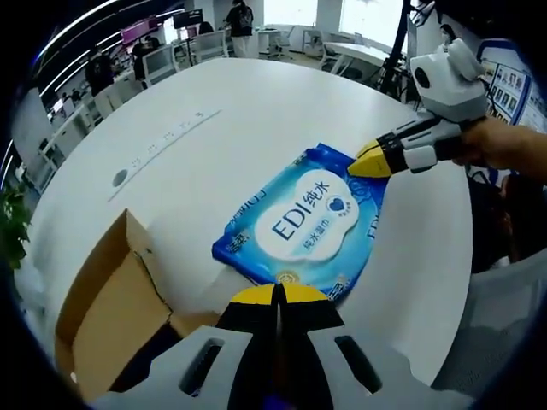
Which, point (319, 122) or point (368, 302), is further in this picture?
point (319, 122)

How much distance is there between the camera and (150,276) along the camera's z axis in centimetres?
6.9

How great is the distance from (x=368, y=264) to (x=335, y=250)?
0.06m

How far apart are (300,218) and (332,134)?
201mm

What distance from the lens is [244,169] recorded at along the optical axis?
0.24 meters

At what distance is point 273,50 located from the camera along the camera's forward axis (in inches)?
126.57

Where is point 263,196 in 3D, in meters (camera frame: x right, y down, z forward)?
(-0.016, -0.007, 0.172)

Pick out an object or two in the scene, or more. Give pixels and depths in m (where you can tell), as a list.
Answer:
- cardboard shoe box [110,312]
- blue wet wipes pack [304,222]: 0.162 m
- white desk [257,110]: 0.333 m

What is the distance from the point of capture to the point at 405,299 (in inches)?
5.89

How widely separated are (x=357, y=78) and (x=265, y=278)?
2.52m

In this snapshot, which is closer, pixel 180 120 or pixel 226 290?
pixel 226 290

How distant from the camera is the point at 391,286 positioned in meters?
0.16

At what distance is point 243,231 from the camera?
155mm

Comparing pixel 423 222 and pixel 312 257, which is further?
pixel 423 222

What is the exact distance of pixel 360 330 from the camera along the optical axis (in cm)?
13.7

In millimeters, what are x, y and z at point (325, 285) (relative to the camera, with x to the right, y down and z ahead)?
(37, 67, 135)

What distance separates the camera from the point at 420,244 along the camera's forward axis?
0.18 metres

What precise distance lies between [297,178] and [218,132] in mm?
193
